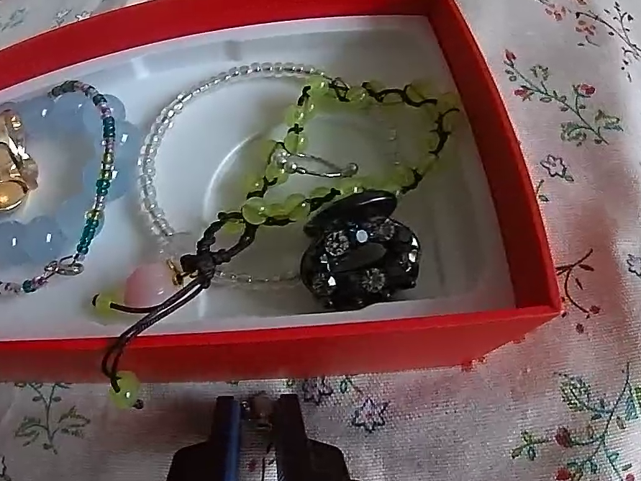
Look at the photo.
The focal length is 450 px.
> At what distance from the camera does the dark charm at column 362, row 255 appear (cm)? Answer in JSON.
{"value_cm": 8}
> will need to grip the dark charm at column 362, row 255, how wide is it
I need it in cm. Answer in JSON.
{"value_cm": 2}
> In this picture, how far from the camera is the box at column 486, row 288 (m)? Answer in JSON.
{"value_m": 0.08}
